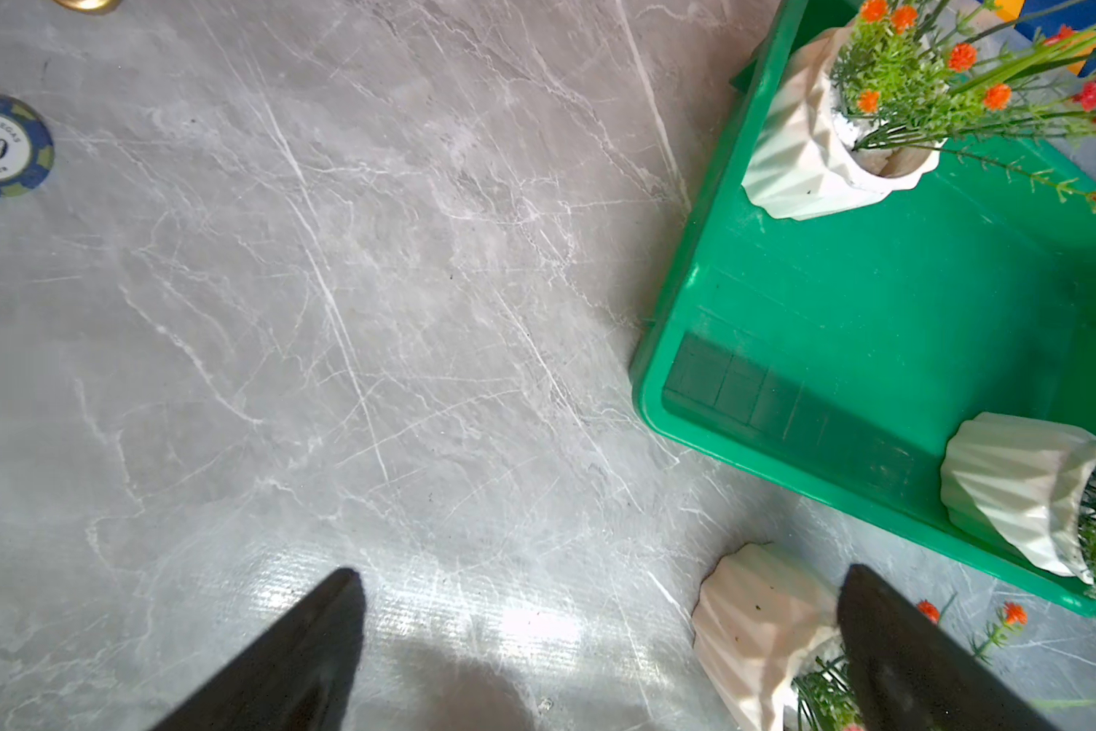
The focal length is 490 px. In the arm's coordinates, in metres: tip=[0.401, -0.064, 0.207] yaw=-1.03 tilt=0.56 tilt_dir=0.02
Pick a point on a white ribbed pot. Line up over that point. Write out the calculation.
White ribbed pot: pixel (762, 616)
Going straight down, the gripper lands at: (504, 414)
Error right in the picture: about 0.132 m
Error up in the picture: about -0.100 m
Picture right, in the arm's axes = (cos(yaw), sin(yaw)) = (cos(-1.03), sin(-1.03)) = (0.515, -0.857)
Picture up, in the arm's axes = (-sin(yaw), cos(yaw)) = (0.857, 0.515)
Move = error right * picture right + error up * picture up = 0.132 * (0.515, -0.857) + (-0.100) * (0.857, 0.515) = (-0.018, -0.165) m
Target = tip + move = (0.401, -0.064) + (-0.018, -0.165) = (0.383, -0.229) m
Distance to move = sqrt((-0.018)^2 + (-0.165)^2) = 0.166 m
Lined up to begin with (within 0.02 m)? 0.166 >= 0.02, so no
